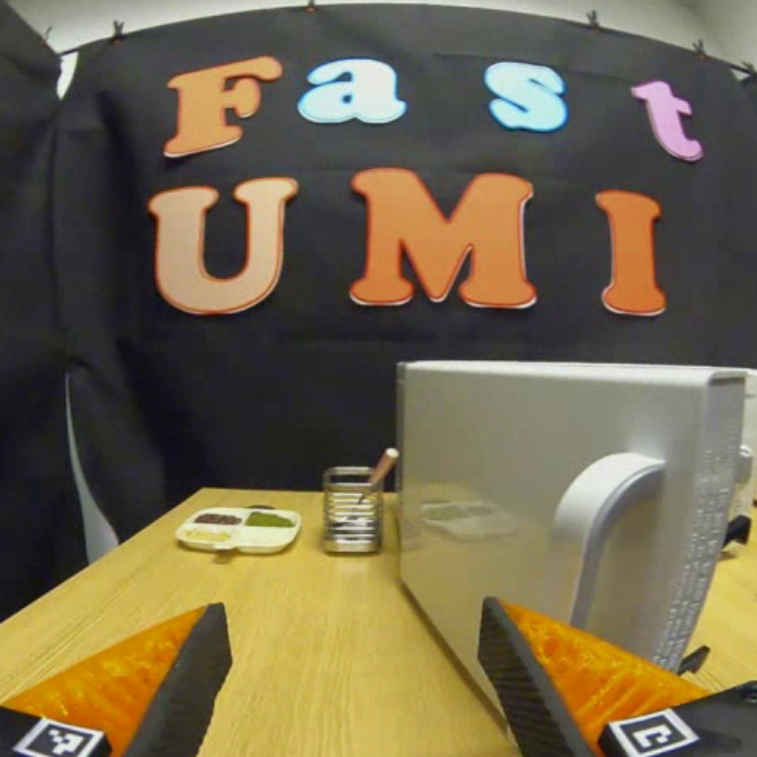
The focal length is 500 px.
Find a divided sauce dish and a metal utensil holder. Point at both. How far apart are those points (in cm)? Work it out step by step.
Divided sauce dish: pixel (239, 528), depth ≈ 64.6 cm
Metal utensil holder: pixel (353, 516), depth ≈ 64.1 cm
Gap in the image plane ≈ 15.5 cm
Depth gap = 64.6 − 64.1 = 0.5 cm
Total distance = √(gap in the image plane² + depth gap²) = √(15.5² + 0.5²) = 15.5 cm
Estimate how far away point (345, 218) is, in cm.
93.3
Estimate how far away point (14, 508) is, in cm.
76.1
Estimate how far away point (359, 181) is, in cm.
92.2
